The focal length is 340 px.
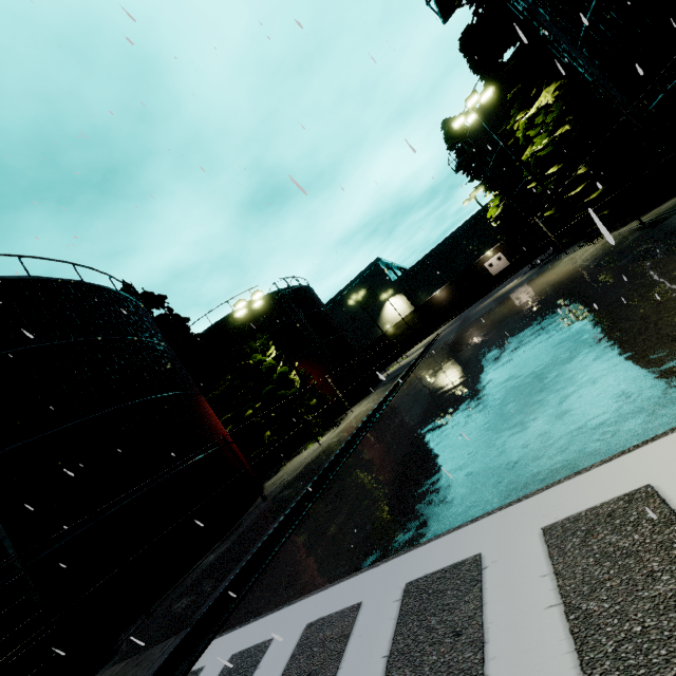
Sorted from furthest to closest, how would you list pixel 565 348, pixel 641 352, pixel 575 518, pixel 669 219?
pixel 669 219, pixel 565 348, pixel 641 352, pixel 575 518

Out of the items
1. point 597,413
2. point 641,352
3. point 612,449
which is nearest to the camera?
point 612,449

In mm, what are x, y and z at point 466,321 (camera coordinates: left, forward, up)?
(-11658, 30703, 1487)

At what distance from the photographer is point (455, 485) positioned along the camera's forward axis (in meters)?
4.37

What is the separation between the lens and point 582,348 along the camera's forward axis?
5723mm

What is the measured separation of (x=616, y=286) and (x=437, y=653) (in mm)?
8505

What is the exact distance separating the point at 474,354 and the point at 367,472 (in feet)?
22.0

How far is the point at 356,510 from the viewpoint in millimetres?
5969

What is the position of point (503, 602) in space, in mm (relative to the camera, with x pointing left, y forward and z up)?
(-1162, 2375, -1859)

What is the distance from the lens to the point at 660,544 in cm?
202

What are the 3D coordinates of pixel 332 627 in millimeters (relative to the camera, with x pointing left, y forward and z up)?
(59, 3420, -2934)

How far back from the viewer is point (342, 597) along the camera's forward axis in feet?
12.4

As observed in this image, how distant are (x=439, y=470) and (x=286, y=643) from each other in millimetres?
2871

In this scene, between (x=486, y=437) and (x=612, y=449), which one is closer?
(x=612, y=449)

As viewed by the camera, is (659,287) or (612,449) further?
(659,287)

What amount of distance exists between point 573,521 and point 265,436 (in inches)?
846

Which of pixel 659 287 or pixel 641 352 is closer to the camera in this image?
pixel 641 352

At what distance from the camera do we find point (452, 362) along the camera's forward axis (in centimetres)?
1398

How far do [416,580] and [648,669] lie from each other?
1.94 meters

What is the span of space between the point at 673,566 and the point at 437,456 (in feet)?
12.7

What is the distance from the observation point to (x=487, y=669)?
2.04 metres

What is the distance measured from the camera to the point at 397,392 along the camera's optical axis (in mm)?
17453

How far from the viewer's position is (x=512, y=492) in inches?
135
